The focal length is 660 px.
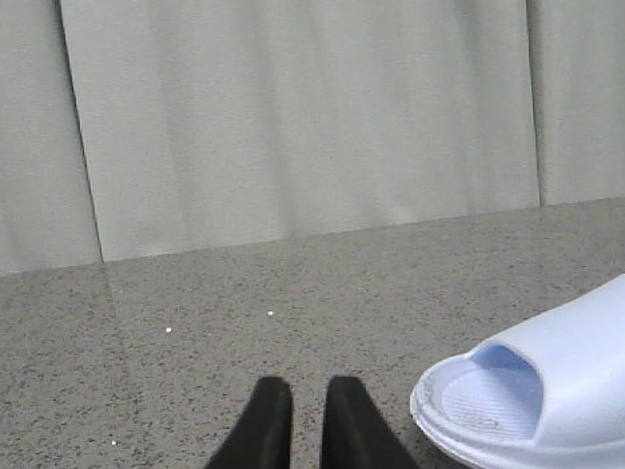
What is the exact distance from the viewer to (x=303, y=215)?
2.160 ft

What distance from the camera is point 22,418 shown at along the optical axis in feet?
1.188

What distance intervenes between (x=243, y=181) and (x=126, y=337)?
22.0cm

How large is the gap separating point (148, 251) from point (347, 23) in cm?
28.4

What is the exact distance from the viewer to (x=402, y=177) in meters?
0.641

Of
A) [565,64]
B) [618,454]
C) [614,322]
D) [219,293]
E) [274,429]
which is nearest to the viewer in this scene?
[274,429]

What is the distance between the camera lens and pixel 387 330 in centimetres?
41.9

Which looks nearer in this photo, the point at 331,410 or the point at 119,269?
the point at 331,410

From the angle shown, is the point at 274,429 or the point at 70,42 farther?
the point at 70,42

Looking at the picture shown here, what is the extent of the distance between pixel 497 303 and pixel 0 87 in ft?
1.465

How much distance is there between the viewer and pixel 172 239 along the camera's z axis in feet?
2.061

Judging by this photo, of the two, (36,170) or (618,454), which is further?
(36,170)

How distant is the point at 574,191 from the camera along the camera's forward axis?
2.157 feet

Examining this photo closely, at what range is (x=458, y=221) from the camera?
2.090 feet

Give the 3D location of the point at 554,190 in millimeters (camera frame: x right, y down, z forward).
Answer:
(240, -44, 656)

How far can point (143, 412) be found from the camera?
35.5 centimetres

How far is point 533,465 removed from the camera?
0.249 m

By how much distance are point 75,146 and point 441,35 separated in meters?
0.348

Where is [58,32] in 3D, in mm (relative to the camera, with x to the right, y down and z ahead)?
(-219, -173, 570)

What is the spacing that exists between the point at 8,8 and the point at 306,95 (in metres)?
0.266

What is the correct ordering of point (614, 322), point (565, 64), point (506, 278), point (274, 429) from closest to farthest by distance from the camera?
point (274, 429) < point (614, 322) < point (506, 278) < point (565, 64)

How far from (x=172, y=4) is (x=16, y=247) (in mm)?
265

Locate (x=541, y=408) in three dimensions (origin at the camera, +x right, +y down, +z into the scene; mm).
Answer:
(95, 72, 274)
